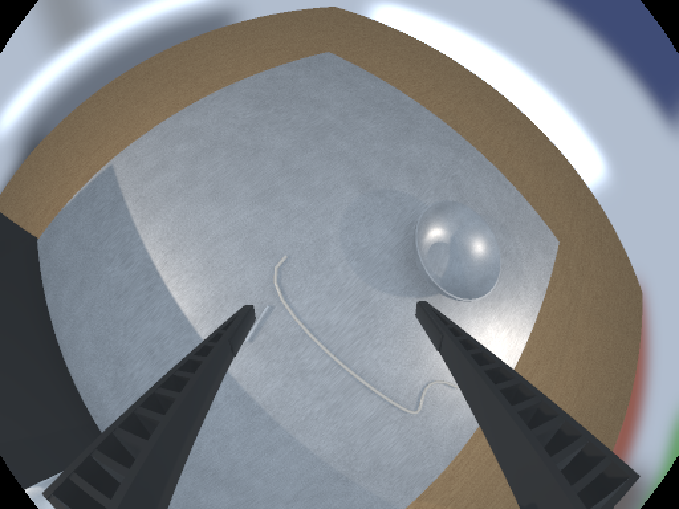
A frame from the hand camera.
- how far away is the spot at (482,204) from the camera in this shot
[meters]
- Roughly 0.518 m
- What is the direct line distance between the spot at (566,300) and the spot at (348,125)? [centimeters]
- Roughly 248.7 cm
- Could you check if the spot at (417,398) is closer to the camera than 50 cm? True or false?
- True
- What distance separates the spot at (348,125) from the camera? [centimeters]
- Roughly 53.7 cm
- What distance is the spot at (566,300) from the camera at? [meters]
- Roughly 1.583 m
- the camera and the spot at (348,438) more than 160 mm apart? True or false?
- True
